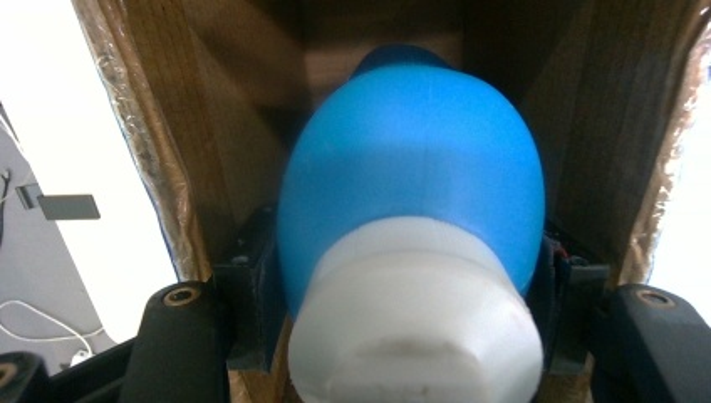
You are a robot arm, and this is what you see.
Depth reading at the point at (x=550, y=190)? [inches]
3.3 inches.

In the actual world, the point at (x=594, y=57) is how far from the point at (x=601, y=172)? [inches]
1.0 inches.

Report the depth value at the point at (x=180, y=157). [inches]
2.9 inches.

Give me the range from the camera to the point at (x=9, y=256). [inches]
42.7 inches.

